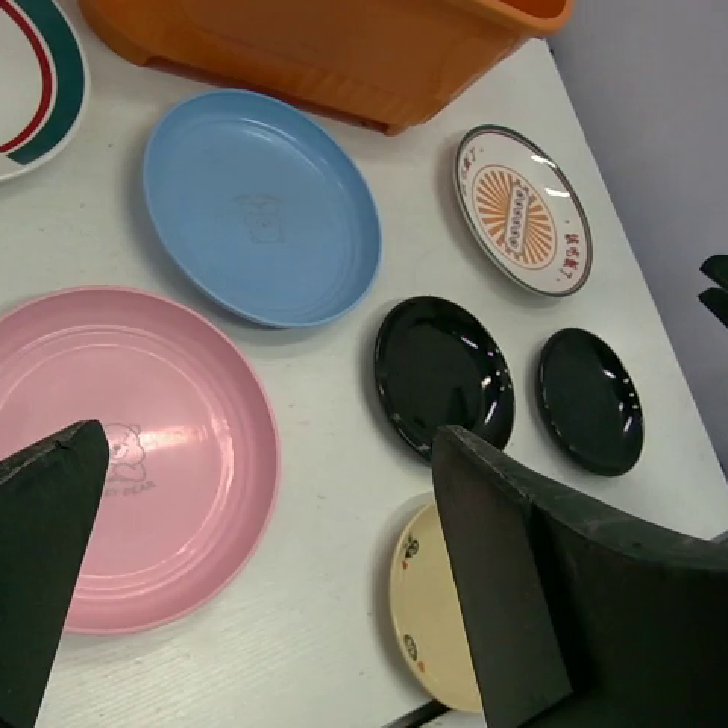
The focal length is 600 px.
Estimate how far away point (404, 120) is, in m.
0.556
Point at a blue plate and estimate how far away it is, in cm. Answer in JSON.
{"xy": [263, 211], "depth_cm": 46.8}
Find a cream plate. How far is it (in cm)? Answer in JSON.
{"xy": [428, 622], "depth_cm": 42.7}
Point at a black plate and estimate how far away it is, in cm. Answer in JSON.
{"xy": [439, 363], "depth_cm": 50.5}
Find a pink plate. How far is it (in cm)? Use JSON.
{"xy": [125, 357], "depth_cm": 37.8}
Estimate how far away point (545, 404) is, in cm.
54.2
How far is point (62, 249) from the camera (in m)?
0.382
